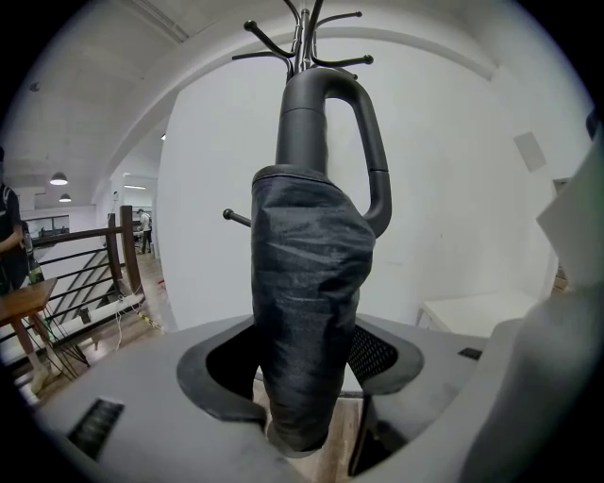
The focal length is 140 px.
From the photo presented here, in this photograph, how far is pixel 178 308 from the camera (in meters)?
0.784

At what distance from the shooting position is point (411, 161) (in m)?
0.418

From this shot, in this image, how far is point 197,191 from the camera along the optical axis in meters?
0.623

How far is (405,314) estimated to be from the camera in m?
0.483

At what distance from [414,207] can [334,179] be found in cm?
31.9

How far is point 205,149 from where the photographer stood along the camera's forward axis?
1.924 feet

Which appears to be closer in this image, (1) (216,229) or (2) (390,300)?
(2) (390,300)

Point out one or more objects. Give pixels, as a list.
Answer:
- umbrella (307, 283)

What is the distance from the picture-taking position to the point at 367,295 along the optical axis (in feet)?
1.675

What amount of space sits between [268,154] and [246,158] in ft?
0.343

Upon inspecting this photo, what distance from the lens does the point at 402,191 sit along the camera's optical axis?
0.444m

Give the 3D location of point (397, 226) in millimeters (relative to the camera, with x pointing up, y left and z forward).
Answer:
(53, -349, 464)

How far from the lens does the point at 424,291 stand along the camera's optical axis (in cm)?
46.0

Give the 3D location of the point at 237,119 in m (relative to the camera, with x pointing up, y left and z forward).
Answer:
(0.595, 0.317, 0.531)

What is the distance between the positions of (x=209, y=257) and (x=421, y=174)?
101.2 centimetres

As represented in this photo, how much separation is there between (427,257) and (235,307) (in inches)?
35.22

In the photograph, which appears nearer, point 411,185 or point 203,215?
point 411,185

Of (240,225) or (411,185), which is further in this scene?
(240,225)
